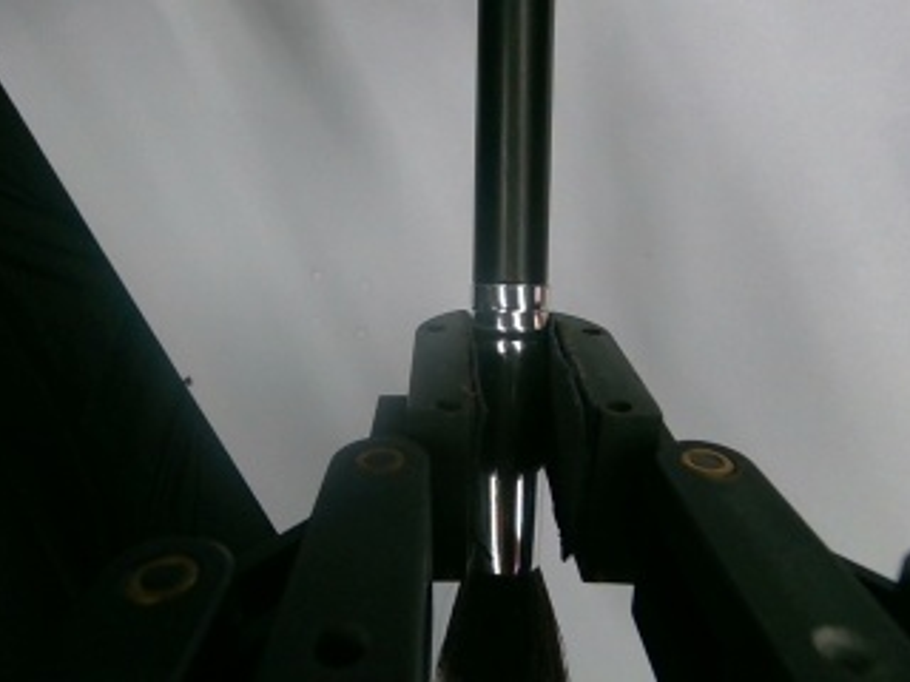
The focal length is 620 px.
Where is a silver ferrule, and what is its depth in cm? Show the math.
Pixel: (507, 305)
Opposite edges: (473, 309), (547, 309)
Apparent size = 547 - 473 = 74 px
Physical size ≈ 1.0 cm
Depth = focal length · physical size / apparent size = 620 · 1.0 / 74 = 8.4 cm
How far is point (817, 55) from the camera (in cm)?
18.1
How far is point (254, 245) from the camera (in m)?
0.19
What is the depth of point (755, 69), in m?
0.18
